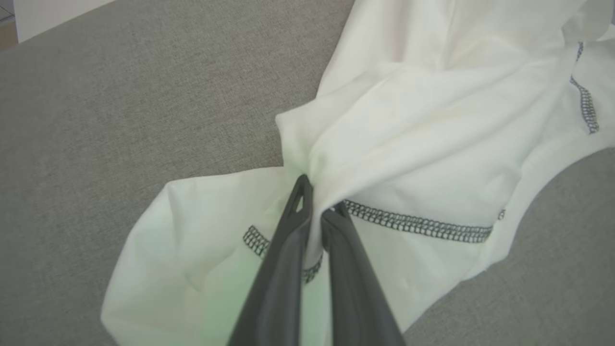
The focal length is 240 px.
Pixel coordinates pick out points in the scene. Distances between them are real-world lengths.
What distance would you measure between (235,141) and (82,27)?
168 millimetres

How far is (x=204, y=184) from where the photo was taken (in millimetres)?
156

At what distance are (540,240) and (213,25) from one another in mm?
296

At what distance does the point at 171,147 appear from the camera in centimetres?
16.2

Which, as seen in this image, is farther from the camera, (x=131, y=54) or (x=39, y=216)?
(x=131, y=54)

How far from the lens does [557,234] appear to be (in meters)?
0.17

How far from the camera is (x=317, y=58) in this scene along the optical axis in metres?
0.18

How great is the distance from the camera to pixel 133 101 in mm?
169

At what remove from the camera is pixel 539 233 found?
6.54 inches

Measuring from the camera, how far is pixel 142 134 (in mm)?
163

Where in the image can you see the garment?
(432, 134)

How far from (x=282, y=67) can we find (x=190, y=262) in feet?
0.48

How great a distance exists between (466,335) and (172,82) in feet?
0.87

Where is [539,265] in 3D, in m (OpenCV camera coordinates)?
(0.168, 0.073, 0.161)

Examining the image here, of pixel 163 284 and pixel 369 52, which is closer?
pixel 163 284

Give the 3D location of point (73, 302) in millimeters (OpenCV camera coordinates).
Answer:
(-142, 85, 138)

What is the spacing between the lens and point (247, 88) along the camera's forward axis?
0.17m
